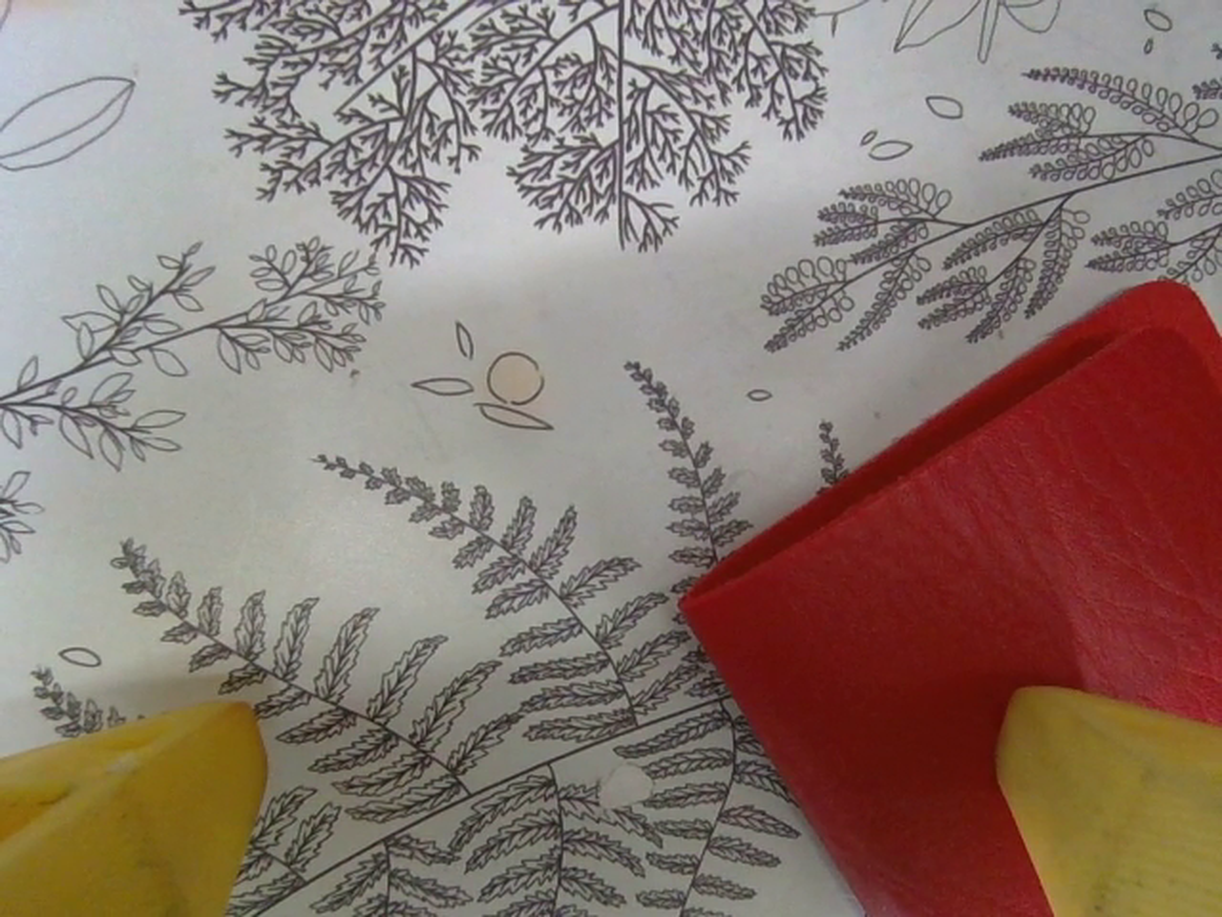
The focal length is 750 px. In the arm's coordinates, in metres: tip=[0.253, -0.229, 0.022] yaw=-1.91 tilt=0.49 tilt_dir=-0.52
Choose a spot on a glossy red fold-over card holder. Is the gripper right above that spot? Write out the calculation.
Glossy red fold-over card holder: at (1033, 539)
Going straight down, the gripper lands at: (625, 710)
Error right in the image ≈ 0.050 m
Error up in the image ≈ 0.023 m
Image right, in the arm's axes = (cos(yaw), sin(yaw)) = (cos(-1.91), sin(-1.91)) = (-0.333, -0.943)
Image up, in the arm's axes = (-sin(yaw), cos(yaw)) = (0.943, -0.333)
Move = error right × image right + error up × image up = 0.050 × (-0.333, -0.943) + 0.023 × (0.943, -0.333) = (0.005, -0.055) m
New position = tip + move = (0.253, -0.229) + (0.005, -0.055) = (0.258, -0.284) m
Length of the move = √(0.005² + (-0.055)²) = 0.055 m
Lined up (within 0.02 m)? 0.055 ≥ 0.02, so no
